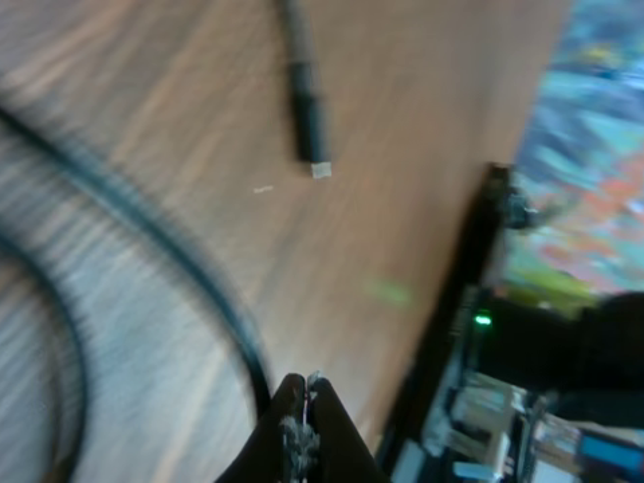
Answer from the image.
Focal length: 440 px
- farther target (the spot at pixel (435, 438), the spot at pixel (43, 416)): the spot at pixel (435, 438)
- the spot at pixel (263, 144) depth (from camera): 14.6 centimeters
- the spot at pixel (236, 220) camera distance: 14.4 centimeters
